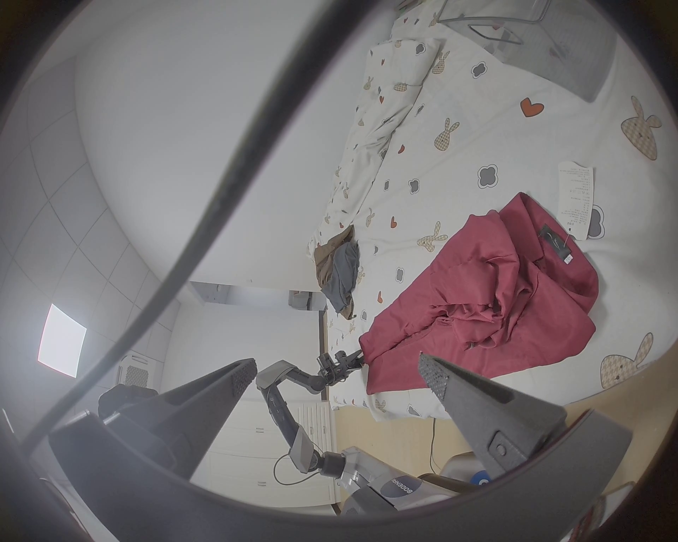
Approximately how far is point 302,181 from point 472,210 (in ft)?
4.189

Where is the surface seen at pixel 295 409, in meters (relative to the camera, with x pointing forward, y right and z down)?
(2.149, -0.602, 1.926)

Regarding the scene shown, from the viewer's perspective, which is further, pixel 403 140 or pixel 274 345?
pixel 274 345

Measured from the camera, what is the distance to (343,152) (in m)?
1.106

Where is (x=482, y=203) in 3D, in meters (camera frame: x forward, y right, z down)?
(0.255, 0.250, -0.117)

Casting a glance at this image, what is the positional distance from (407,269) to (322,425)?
269.2 cm

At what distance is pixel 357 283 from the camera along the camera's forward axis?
851 millimetres

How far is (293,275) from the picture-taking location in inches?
91.36

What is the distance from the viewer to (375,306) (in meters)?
0.647

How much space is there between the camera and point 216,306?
121.47 inches

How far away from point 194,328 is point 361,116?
12.494 feet

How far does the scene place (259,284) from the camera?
2.478 meters

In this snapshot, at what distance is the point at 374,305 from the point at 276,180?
3.897 ft

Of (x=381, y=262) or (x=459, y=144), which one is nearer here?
(x=459, y=144)

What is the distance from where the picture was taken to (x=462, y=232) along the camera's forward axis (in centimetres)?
25.8

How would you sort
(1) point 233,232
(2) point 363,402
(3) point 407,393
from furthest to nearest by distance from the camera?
(1) point 233,232 > (2) point 363,402 > (3) point 407,393

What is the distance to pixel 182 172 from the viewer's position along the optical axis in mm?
1041

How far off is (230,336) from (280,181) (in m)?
2.781

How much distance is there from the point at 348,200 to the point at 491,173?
766 millimetres

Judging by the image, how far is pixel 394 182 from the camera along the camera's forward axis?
0.563m

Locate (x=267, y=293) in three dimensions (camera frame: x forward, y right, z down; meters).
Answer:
(3.683, -1.491, 0.462)

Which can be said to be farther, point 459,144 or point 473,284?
point 459,144

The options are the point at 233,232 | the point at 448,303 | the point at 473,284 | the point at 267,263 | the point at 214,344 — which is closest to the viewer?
the point at 473,284
